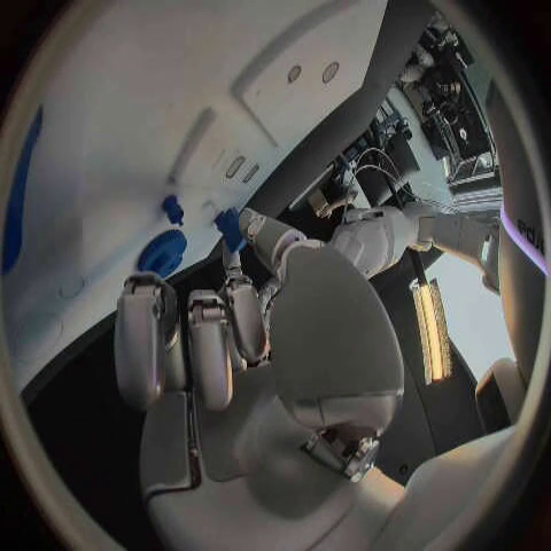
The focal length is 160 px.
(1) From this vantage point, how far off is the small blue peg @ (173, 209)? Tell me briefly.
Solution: Roughly 4 inches.
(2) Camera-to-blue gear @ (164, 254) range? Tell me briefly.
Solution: 6 inches from the camera.
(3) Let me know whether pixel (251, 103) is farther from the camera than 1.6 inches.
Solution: yes
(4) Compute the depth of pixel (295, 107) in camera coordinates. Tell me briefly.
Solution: Somewhere near 5 inches.
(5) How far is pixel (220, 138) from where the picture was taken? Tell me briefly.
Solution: Close to 4 inches.
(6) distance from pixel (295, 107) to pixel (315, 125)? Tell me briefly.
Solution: Somewhere around 3 inches.
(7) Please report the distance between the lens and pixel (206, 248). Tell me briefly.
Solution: The camera is 11 inches from pixel (206, 248).
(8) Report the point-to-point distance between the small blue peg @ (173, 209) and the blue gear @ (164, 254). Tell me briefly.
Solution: About 2 inches.
